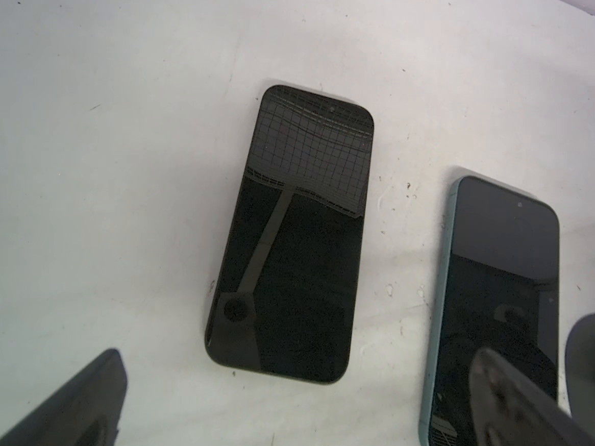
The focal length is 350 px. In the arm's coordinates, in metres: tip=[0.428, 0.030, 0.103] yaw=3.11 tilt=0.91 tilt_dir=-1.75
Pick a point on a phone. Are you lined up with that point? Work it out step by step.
Phone: pixel (502, 277)
Where the gripper would land if lowered straight down: (266, 361)
Gap right in the picture ~ 0.138 m
Gap up in the picture ~ 0.040 m
Picture right, in the arm's axes = (cos(yaw), sin(yaw)) = (cos(3.11), sin(3.11)) = (-1.000, 0.032)
Picture up, in the arm's axes = (-sin(yaw), cos(yaw)) = (-0.032, -1.000)
Move = gap right * picture right + gap up * picture up = 0.138 * (-1.000, 0.032) + 0.040 * (-0.032, -1.000) = (-0.139, -0.036) m
New position = tip + move = (0.428, 0.030) + (-0.139, -0.036) = (0.289, -0.006) m
Distance to move = sqrt((-0.139)**2 + (-0.036)**2) = 0.144 m
Lined up (within 0.02 m)? 0.144 >= 0.02, so no
